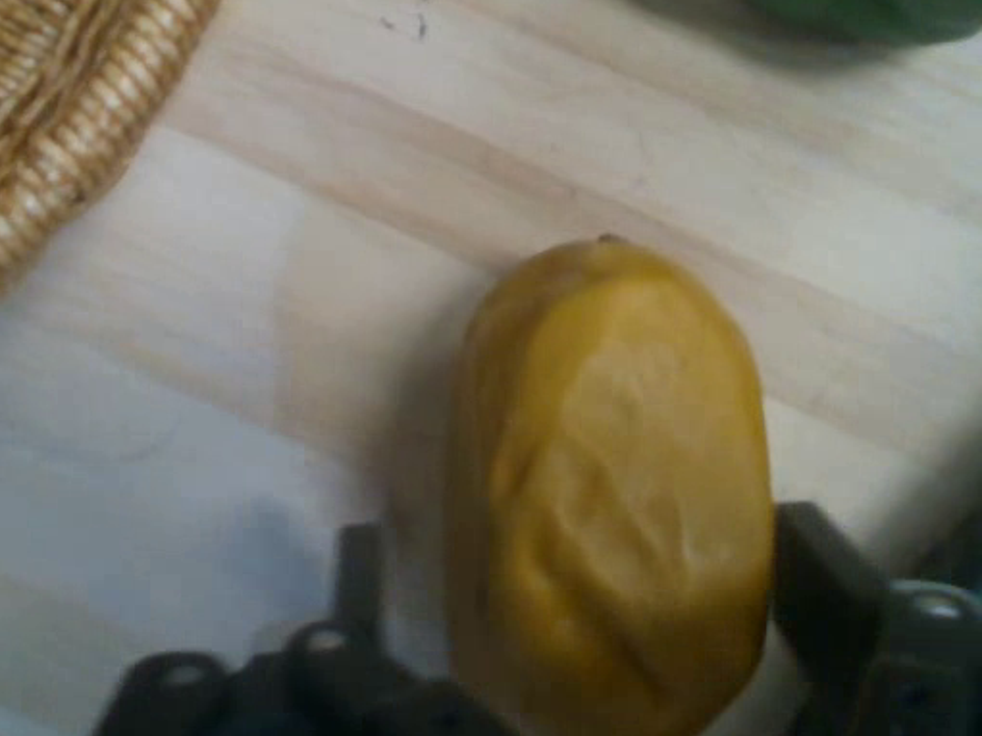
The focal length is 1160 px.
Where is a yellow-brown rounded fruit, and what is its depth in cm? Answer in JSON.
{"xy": [611, 494], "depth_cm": 18.0}
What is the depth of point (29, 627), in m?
0.237
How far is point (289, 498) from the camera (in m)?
0.237
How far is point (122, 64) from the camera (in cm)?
17.0
